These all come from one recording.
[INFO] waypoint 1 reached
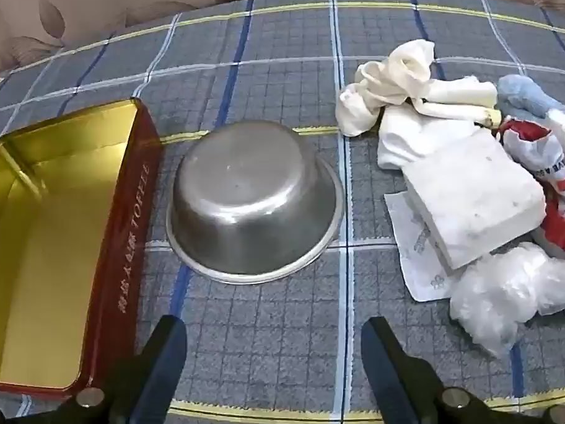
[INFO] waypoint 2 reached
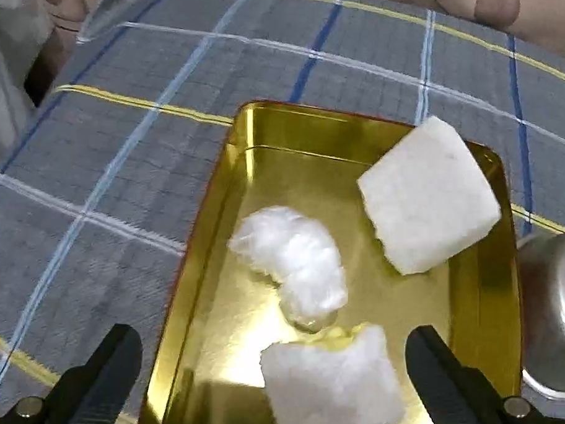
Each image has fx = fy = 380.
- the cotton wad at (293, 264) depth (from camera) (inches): 7.5
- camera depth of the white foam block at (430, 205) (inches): 7.9
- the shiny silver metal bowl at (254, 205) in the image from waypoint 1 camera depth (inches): 8.6
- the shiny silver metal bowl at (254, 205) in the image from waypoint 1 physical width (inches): 4.5
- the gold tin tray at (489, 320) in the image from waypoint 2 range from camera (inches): 7.5
